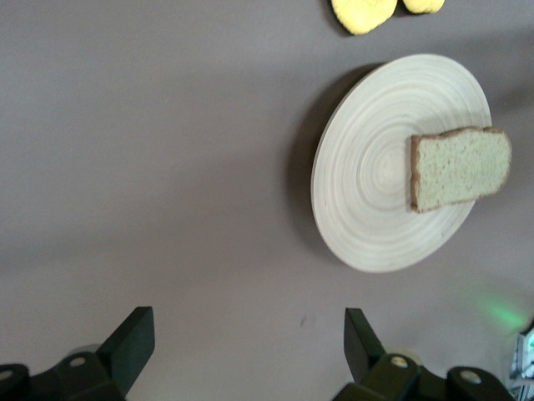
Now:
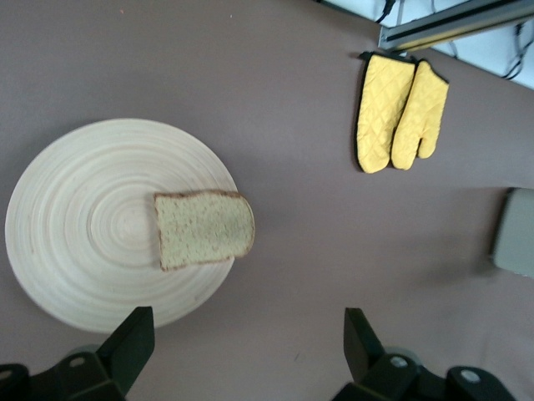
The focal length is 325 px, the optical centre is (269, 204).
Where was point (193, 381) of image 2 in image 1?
[160, 376]
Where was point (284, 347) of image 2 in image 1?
[280, 315]
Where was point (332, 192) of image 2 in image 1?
[300, 83]
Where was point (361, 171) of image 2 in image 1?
[348, 34]
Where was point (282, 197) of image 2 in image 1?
[209, 111]
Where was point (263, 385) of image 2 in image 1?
[262, 361]
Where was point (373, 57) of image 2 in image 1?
out of view
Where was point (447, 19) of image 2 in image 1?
out of view
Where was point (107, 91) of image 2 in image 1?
out of view
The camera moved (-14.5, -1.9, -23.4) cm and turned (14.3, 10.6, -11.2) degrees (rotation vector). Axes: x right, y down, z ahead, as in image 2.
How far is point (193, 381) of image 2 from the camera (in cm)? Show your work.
In image 1: (160, 376)
Lens distortion: small
With the camera's turn undone = (160, 376) rotated by (-14.3, -10.6, 11.2) degrees = (5, 485)
Parallax in x = 5 - 193 = -188 px
Pixels from centre = 5 - 269 = -264 px
Depth = (focal length * move right - pixels from centre * move ahead) / parallax = (325 * (-14.5) - (-264) * (-23.4)) / (-188) = (-4712.5 - 6177.6) / (-188) = -10890.1 / (-188) = 57.9 cm
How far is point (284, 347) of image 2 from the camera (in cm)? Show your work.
In image 1: (280, 315)
Lens distortion: small
With the camera's turn undone = (280, 315) rotated by (-14.3, -10.6, 11.2) degrees = (183, 413)
Parallax in x = 183 - 284 = -101 px
Pixels from centre = 183 - 269 = -86 px
Depth = (focal length * move right - pixels from centre * move ahead) / parallax = (325 * (-14.5) - (-86) * (-23.4)) / (-101) = (-4712.5 - 2012.4) / (-101) = -6724.9 / (-101) = 66.6 cm
